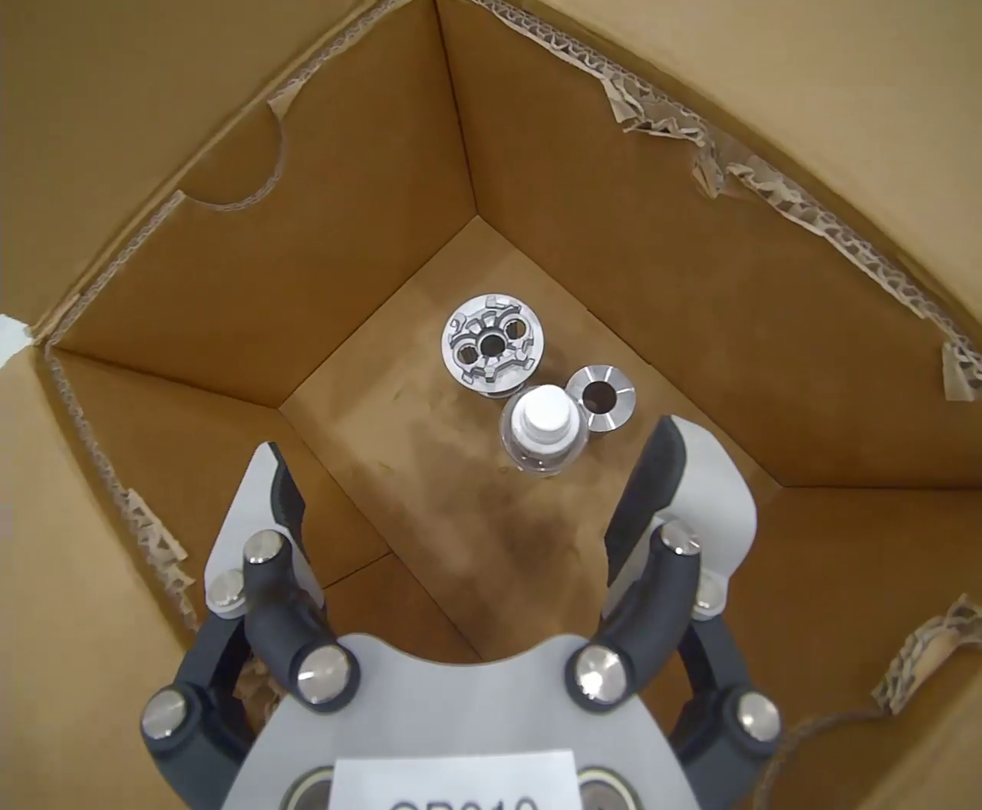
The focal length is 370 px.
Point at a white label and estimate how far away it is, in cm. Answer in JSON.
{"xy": [540, 780], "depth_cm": 5.1}
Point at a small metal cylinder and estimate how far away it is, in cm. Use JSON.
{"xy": [604, 392], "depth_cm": 21.5}
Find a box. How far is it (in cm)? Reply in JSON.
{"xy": [710, 237], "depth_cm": 14.2}
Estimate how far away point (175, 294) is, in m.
0.173
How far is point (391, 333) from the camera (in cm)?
29.0
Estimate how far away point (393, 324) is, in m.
0.291
